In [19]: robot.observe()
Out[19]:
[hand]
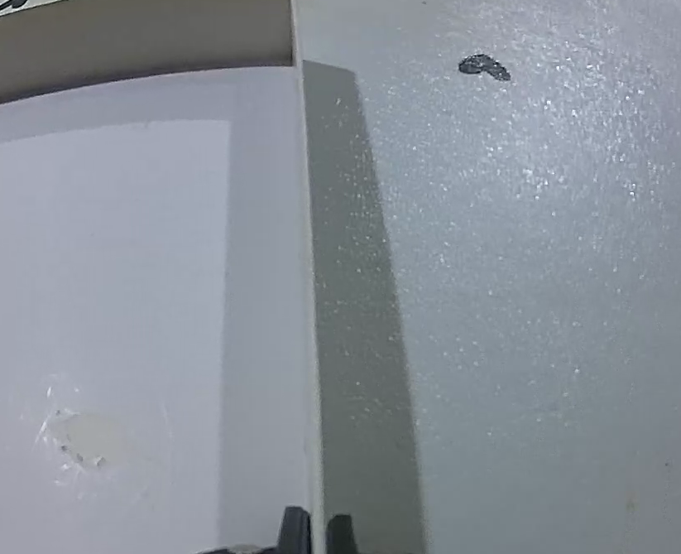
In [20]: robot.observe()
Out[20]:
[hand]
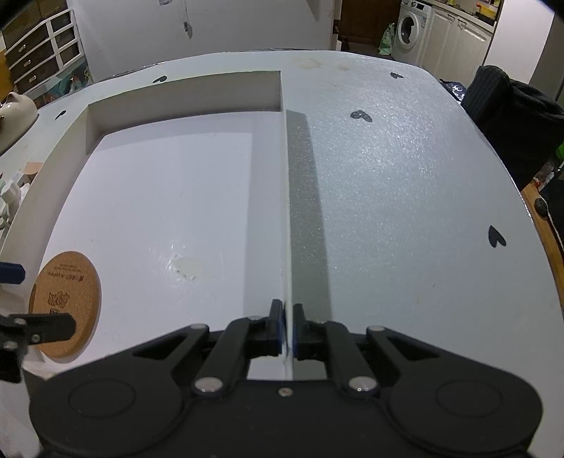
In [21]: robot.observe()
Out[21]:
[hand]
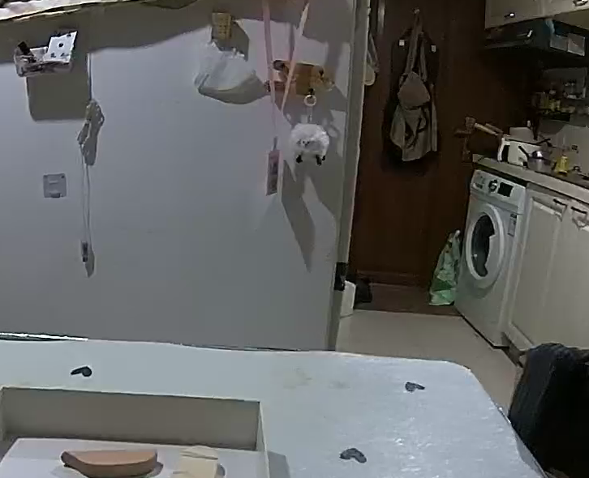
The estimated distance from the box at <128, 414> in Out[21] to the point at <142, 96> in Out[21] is 90.3 centimeters.
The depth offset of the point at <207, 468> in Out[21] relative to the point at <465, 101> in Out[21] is -288.7 centimeters.
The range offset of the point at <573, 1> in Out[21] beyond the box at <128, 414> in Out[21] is 177.7 centimeters.
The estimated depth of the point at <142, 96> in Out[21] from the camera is 129.7 centimeters.
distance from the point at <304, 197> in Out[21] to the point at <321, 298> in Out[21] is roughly 24.6 centimeters
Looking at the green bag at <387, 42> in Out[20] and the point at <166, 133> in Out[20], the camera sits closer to the point at <166, 133> in Out[20].
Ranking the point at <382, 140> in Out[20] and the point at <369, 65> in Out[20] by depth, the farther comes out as the point at <369, 65> in Out[20].
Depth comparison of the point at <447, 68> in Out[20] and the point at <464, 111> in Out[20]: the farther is the point at <447, 68> in Out[20].
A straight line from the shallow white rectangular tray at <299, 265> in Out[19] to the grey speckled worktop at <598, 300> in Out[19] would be 11.0 centimeters long.
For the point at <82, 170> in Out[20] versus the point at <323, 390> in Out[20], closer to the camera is the point at <323, 390> in Out[20].
